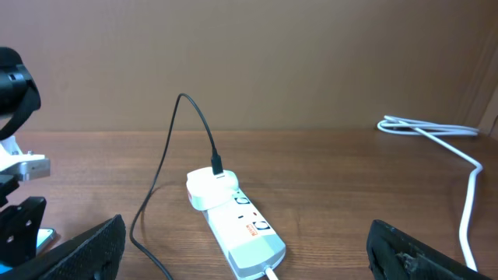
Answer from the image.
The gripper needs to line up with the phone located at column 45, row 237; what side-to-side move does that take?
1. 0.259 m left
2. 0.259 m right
1

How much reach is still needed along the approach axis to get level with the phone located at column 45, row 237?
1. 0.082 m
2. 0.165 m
2

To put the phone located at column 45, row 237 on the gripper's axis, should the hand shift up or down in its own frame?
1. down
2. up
1

